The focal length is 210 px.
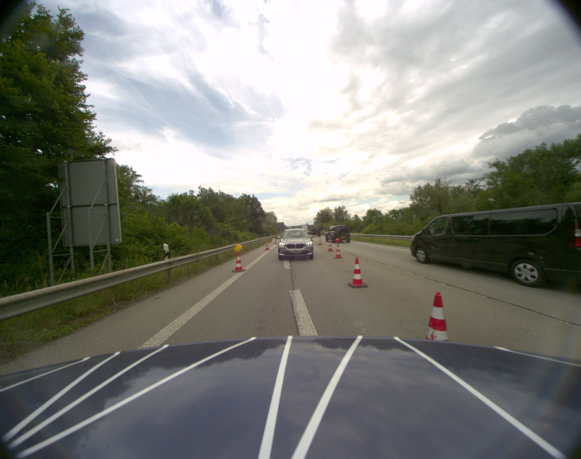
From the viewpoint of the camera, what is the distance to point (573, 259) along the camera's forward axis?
3.98 metres

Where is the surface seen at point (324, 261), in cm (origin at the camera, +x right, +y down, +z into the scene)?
(180, 165, 1076)

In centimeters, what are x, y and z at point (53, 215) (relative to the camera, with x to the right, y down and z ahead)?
(-757, -43, 663)

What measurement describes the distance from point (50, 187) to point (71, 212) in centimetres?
99

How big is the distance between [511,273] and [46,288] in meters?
12.0

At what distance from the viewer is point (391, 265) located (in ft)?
28.7

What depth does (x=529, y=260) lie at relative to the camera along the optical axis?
184 inches

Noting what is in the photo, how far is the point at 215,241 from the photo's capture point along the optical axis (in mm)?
15469

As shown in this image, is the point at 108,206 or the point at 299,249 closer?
the point at 108,206

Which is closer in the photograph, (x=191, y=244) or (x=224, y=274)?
(x=224, y=274)

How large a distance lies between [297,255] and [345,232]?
12.1 metres

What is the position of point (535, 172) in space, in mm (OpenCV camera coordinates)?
(55707, -12841, 47141)

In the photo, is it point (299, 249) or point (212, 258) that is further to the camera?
point (299, 249)

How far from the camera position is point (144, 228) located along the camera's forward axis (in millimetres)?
10625

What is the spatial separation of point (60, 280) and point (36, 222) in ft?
6.12

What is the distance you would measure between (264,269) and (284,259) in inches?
114

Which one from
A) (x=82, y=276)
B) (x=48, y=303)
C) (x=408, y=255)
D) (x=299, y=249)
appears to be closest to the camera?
(x=48, y=303)

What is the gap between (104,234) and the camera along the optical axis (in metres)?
5.73

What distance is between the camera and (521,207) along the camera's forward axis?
129 feet

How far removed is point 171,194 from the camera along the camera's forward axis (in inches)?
683

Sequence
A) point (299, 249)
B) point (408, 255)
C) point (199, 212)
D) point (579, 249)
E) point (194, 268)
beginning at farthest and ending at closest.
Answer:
1. point (199, 212)
2. point (408, 255)
3. point (299, 249)
4. point (194, 268)
5. point (579, 249)

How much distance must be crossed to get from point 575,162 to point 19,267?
7876 centimetres

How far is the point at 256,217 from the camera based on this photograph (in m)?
40.5
